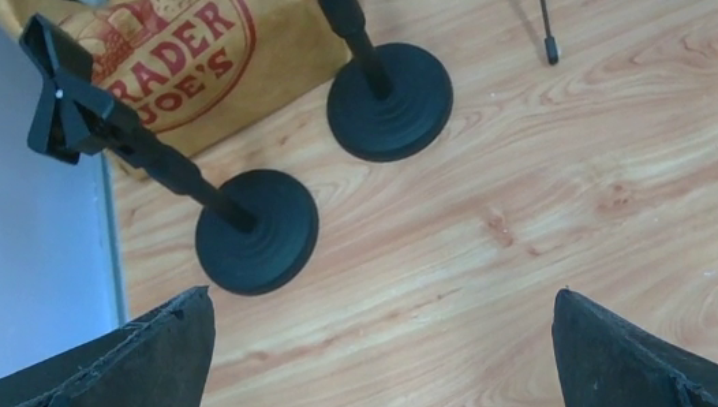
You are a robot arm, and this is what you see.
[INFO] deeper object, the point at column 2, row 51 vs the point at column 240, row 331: point at column 2, row 51
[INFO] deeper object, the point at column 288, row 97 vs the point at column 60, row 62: point at column 288, row 97
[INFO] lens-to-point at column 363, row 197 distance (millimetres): 490
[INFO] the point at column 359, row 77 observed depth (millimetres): 510
